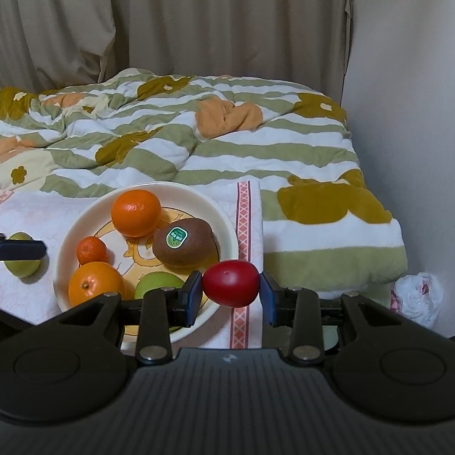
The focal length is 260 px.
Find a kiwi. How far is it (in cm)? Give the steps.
Pixel: (185, 244)
Edges: (152, 250), (213, 238)
Size in pixels = sqrt((213 - 152)^2 + (250 - 238)^2) = 62 px
Real size ≈ 6.3 cm
Distance = focal length * real size / size in pixels = 260 * 6.3 / 62 = 26.4 cm
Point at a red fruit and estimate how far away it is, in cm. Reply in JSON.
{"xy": [232, 283], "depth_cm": 13.3}
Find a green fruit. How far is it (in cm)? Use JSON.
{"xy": [22, 269], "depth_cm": 23.7}
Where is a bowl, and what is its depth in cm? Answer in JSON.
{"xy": [131, 256], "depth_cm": 27.7}
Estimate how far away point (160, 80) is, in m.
1.045
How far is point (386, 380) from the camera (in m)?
0.041
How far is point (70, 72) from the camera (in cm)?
105.5
